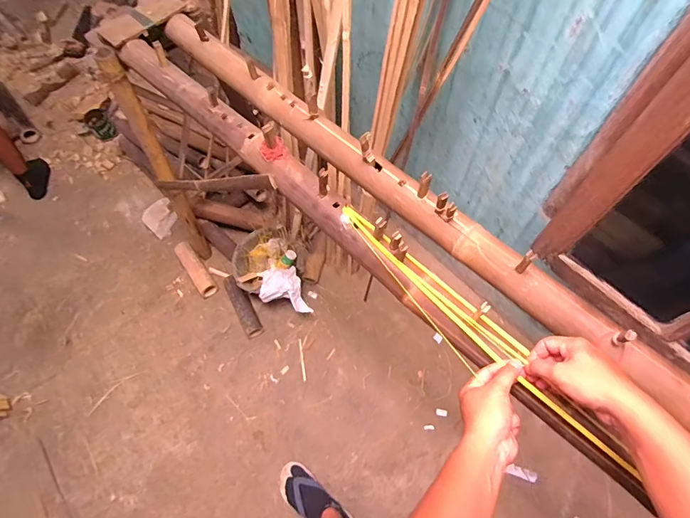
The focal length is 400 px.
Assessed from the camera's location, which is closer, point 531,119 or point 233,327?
point 531,119

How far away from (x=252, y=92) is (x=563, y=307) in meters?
0.70

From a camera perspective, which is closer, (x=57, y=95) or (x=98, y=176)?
(x=98, y=176)

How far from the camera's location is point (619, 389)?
433mm

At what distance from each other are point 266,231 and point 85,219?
2.998ft

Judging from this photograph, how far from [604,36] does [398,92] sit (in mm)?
381

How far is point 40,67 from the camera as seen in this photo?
7.284ft

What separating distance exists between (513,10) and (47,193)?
2026mm

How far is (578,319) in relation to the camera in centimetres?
59.1

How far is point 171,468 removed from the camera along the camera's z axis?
4.237 ft

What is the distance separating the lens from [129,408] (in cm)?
138.8

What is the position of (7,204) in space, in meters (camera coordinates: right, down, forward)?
(-1.570, -0.253, 1.871)

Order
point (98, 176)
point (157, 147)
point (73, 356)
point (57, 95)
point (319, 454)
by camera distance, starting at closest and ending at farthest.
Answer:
point (157, 147) → point (319, 454) → point (73, 356) → point (98, 176) → point (57, 95)

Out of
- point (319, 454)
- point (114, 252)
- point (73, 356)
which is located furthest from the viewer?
point (114, 252)

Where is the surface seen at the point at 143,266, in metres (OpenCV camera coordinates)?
(-0.830, 0.031, 1.655)

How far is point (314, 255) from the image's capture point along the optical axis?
5.167 ft

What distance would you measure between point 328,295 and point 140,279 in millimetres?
772

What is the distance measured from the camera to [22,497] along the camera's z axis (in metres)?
1.23

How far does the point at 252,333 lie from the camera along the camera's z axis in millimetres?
1430

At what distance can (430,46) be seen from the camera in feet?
2.64

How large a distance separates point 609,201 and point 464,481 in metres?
0.55

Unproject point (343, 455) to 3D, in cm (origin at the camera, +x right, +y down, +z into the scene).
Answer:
(-0.3, 63.2, 129.3)

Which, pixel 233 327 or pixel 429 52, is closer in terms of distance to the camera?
pixel 429 52
